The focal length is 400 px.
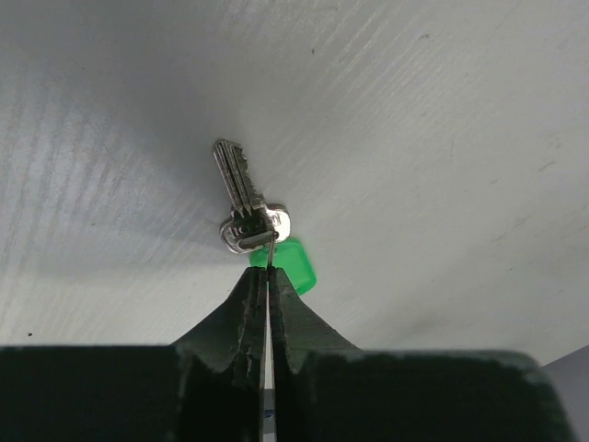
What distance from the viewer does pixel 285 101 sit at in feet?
0.36

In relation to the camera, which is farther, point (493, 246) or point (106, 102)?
point (493, 246)

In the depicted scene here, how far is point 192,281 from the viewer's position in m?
0.16

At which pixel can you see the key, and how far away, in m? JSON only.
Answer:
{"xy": [243, 189], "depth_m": 0.124}

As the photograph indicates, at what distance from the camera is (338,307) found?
0.753ft

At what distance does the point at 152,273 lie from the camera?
0.15 meters

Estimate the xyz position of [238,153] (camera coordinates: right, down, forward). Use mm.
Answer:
(-16, -20, 116)

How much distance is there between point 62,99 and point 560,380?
0.84m

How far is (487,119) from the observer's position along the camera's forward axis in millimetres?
148

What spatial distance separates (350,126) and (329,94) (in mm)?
16

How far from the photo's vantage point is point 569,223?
0.25m

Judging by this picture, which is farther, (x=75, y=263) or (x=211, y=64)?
(x=75, y=263)

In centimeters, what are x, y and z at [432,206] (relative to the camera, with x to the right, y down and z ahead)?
(6.1, -0.6, 18.2)

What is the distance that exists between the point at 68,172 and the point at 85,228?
0.074ft

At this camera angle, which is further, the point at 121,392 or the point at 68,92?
the point at 68,92

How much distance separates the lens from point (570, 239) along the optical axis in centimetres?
27.7

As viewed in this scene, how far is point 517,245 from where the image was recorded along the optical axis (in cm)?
25.3

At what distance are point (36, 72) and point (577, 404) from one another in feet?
2.78
